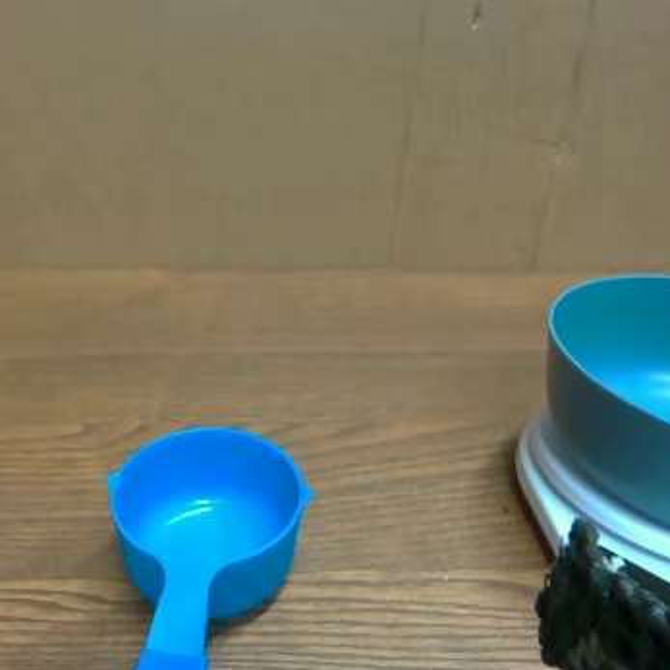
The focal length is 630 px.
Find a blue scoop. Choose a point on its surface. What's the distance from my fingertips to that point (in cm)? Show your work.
Where the fingertips would meet: pixel (258, 570), depth ≈ 9.5 cm
Blue scoop: pixel (209, 491), depth ≈ 32.7 cm
Forward = object depth − fingertip depth = 32.7 − 9.5 = 23.2 cm
Right of the fingertips ≈ -2.8 cm
Down from the fingertips ≈ 4.0 cm
Straight-line distance = √(forward² + right² + down²) = √(23.2² + (-2.8)² + 4.0²) = 23.7 cm
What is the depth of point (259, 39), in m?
0.528
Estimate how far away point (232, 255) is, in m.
0.621
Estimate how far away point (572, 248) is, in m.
0.627
